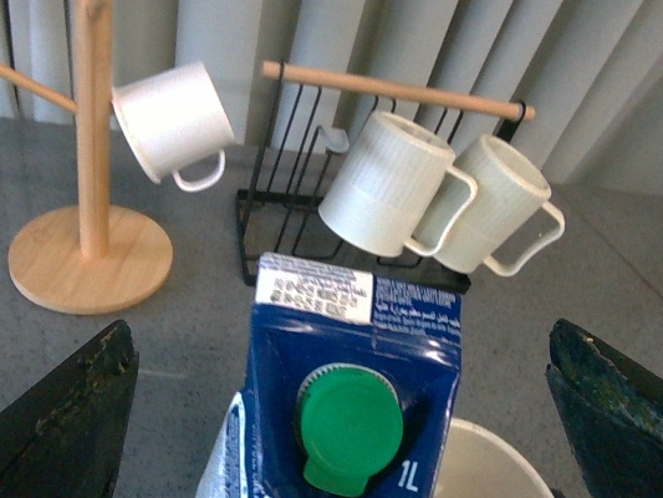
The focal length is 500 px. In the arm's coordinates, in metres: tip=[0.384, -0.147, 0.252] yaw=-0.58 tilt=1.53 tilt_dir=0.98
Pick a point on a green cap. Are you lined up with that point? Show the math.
Green cap: at (351, 430)
Spot straight below the gripper: (262, 493)
Gap right in the picture ≈ 0.021 m
Gap up in the picture ≈ 0.013 m
Picture right, in the arm's axes = (cos(yaw), sin(yaw)) = (cos(-0.58), sin(-0.58)) = (0.836, -0.548)
Picture up, in the arm's axes = (-sin(yaw), cos(yaw)) = (0.548, 0.836)
Move = gap right × picture right + gap up × picture up = 0.021 × (0.836, -0.548) + 0.013 × (0.548, 0.836) = (0.025, -0.001) m
New position = tip + move = (0.384, -0.147) + (0.025, -0.001) = (0.409, -0.148) m
Distance to move = √(0.025² + (-0.001)²) = 0.025 m
Lined up (within 0.02 m)? 0.025 ≥ 0.02, so no
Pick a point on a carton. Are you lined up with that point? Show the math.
Carton: at (353, 334)
Spot straight below the gripper: (262, 493)
Gap right in the picture ≈ 0.019 m
Gap up in the picture ≈ 0.035 m
Picture right, in the arm's axes = (cos(yaw), sin(yaw)) = (cos(-0.58), sin(-0.58)) = (0.836, -0.548)
Picture up, in the arm's axes = (-sin(yaw), cos(yaw)) = (0.548, 0.836)
Move = gap right × picture right + gap up × picture up = 0.019 × (0.836, -0.548) + 0.035 × (0.548, 0.836) = (0.035, 0.019) m
New position = tip + move = (0.384, -0.147) + (0.035, 0.019) = (0.419, -0.128) m
Distance to move = √(0.035² + 0.019²) = 0.040 m
Lined up (within 0.02 m)? 0.040 ≥ 0.02, so no
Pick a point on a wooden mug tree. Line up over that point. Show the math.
Wooden mug tree: at (91, 254)
Spot straight below the gripper: (262, 493)
Gap right in the picture ≈ -0.124 m
Gap up in the picture ≈ 0.253 m
Picture right, in the arm's axes = (cos(yaw), sin(yaw)) = (cos(-0.58), sin(-0.58)) = (0.836, -0.548)
Picture up, in the arm's axes = (-sin(yaw), cos(yaw)) = (0.548, 0.836)
Move = gap right × picture right + gap up × picture up = -0.124 × (0.836, -0.548) + 0.253 × (0.548, 0.836) = (0.035, 0.279) m
New position = tip + move = (0.384, -0.147) + (0.035, 0.279) = (0.419, 0.132) m
Distance to move = √(0.035² + 0.279²) = 0.281 m
Lined up already (within 0.02 m)? 0.281 ≥ 0.02, so no
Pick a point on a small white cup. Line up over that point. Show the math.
Small white cup: at (174, 122)
Spot straight below the gripper: (262, 493)
Gap right in the picture ≈ -0.072 m
Gap up in the picture ≈ 0.246 m
Picture right, in the arm's axes = (cos(yaw), sin(yaw)) = (cos(-0.58), sin(-0.58)) = (0.836, -0.548)
Picture up, in the arm's axes = (-sin(yaw), cos(yaw)) = (0.548, 0.836)
Move = gap right × picture right + gap up × picture up = -0.072 × (0.836, -0.548) + 0.246 × (0.548, 0.836) = (0.075, 0.245) m
New position = tip + move = (0.384, -0.147) + (0.075, 0.245) = (0.459, 0.098) m
Distance to move = √(0.075² + 0.245²) = 0.256 m
Lined up already (within 0.02 m)? 0.256 ≥ 0.02, so no
